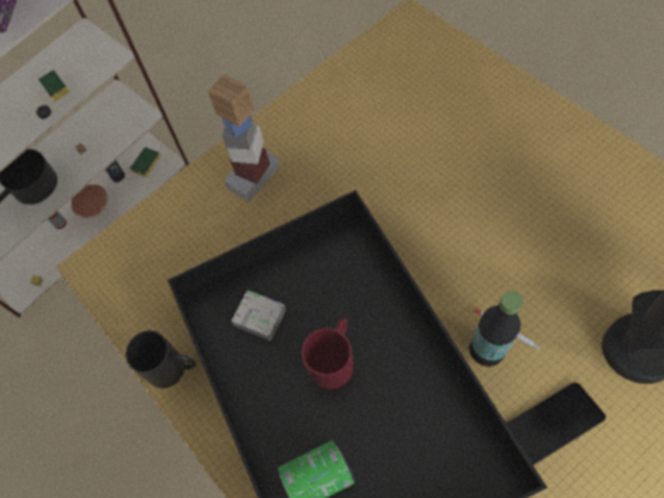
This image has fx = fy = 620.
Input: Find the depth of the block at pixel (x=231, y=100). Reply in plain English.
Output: 106.1 cm from the camera.
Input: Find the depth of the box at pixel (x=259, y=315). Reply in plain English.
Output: 114.8 cm from the camera.
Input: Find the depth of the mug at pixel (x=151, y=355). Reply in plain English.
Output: 114.7 cm from the camera.
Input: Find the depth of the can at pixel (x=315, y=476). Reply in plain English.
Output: 96.8 cm from the camera.
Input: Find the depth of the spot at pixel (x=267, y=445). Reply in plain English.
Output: 106.5 cm from the camera.
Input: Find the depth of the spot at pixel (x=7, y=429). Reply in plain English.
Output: 198.4 cm from the camera.
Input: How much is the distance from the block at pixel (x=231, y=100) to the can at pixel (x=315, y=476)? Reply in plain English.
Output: The distance is about 63.6 cm.
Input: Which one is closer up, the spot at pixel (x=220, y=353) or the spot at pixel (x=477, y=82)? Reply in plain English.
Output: The closer one is the spot at pixel (x=220, y=353).
